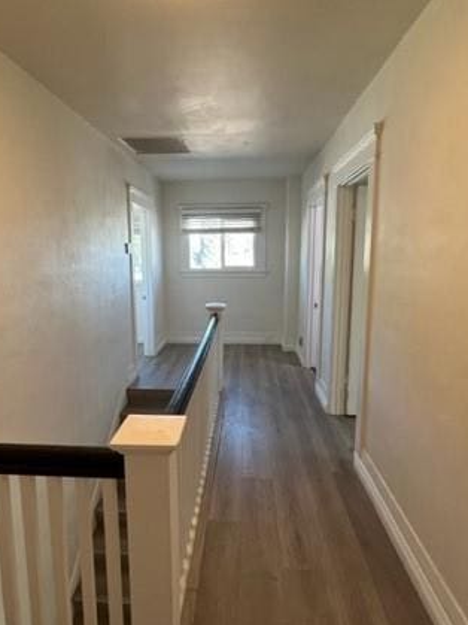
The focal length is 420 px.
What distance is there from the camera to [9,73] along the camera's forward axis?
211 cm

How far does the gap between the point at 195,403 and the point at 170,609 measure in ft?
3.16

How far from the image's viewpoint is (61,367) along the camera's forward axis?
276cm

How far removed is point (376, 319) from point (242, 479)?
1293 mm

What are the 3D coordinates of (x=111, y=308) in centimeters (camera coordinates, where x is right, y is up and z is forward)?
(-116, 5, 388)

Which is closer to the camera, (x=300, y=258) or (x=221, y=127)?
(x=221, y=127)

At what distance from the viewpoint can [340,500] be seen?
2.45 metres

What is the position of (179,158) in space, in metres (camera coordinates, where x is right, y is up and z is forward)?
(-0.62, 1.75, 4.68)

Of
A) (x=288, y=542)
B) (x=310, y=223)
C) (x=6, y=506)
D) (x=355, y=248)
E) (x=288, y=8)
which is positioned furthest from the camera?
(x=310, y=223)

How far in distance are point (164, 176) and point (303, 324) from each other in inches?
111

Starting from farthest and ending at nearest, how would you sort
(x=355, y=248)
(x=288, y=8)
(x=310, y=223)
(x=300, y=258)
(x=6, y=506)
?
1. (x=300, y=258)
2. (x=310, y=223)
3. (x=355, y=248)
4. (x=288, y=8)
5. (x=6, y=506)

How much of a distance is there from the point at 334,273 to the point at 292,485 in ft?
5.85

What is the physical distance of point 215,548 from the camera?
2.05m

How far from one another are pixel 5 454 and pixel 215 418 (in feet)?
7.51

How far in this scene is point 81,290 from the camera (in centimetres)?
311

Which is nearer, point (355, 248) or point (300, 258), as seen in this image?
point (355, 248)

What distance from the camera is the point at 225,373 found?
16.2 feet

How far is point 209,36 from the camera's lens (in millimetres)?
1933

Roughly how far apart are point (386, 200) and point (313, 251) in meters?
2.53

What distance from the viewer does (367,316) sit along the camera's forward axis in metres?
2.57

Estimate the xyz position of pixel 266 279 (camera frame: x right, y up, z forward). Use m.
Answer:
(0.48, 0.51, 6.36)

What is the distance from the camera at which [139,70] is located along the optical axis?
2.31m

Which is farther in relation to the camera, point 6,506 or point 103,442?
point 103,442
